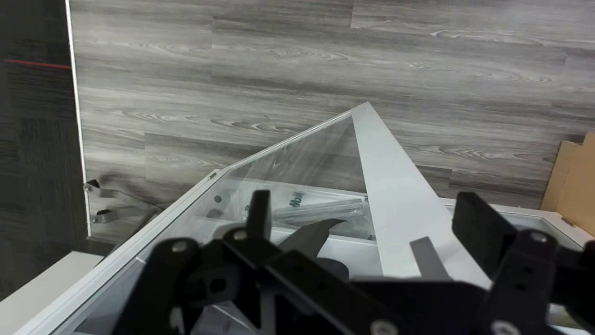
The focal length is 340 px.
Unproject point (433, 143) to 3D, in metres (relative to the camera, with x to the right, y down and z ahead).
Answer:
(0.520, -0.100, 1.320)

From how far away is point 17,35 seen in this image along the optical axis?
1.400 meters

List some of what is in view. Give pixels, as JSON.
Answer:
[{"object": "grey-looking handle", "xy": [429, 258]}]

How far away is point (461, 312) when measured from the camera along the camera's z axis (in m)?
0.085

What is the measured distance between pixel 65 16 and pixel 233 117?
76.9cm

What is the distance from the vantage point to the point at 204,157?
4.751 ft

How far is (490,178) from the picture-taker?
133.7cm

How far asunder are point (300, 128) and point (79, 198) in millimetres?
1090

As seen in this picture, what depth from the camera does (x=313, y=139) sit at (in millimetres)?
1365

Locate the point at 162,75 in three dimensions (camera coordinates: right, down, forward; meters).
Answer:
(-0.551, -0.377, 1.372)

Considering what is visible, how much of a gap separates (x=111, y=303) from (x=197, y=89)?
89.6 cm

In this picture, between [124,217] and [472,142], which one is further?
[124,217]

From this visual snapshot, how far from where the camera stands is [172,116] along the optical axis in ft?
4.650

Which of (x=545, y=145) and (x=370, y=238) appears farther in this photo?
(x=545, y=145)

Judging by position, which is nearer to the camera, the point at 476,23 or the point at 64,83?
the point at 476,23

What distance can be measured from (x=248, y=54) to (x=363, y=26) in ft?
1.440

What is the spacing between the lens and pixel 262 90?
4.397 feet

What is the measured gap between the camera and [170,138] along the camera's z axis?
1445 mm
